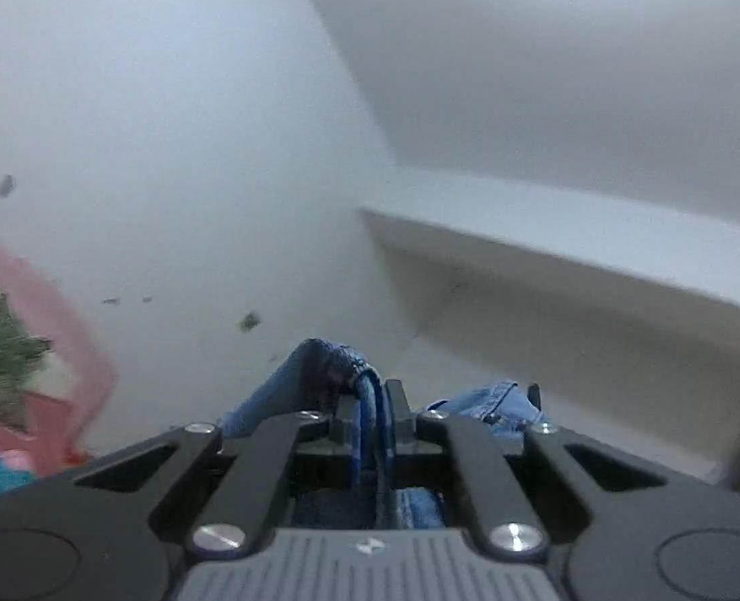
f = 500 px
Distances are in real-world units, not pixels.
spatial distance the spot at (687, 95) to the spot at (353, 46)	1.18 metres
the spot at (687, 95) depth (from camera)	1.04 metres
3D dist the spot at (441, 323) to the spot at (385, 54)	1.22 metres
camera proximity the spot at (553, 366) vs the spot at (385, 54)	the spot at (385, 54)
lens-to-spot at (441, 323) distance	2.30 metres
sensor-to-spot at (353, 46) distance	1.69 metres
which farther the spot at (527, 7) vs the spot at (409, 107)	the spot at (409, 107)
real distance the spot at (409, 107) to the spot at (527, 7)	0.70 metres
